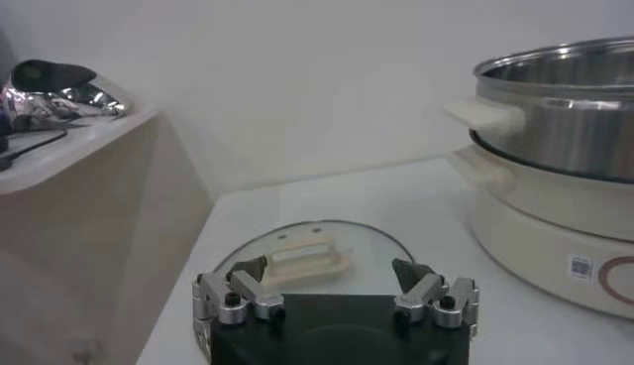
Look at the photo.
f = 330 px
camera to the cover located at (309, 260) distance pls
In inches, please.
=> It's about 15.7in away.
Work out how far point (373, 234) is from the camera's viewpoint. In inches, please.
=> I'd say 19.1in.
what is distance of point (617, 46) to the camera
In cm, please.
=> It's about 40.6cm away.
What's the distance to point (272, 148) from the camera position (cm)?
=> Roughly 68.2cm from the viewpoint.
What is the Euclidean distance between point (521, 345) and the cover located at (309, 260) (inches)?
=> Looks like 9.1in.
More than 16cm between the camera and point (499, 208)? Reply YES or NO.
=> YES
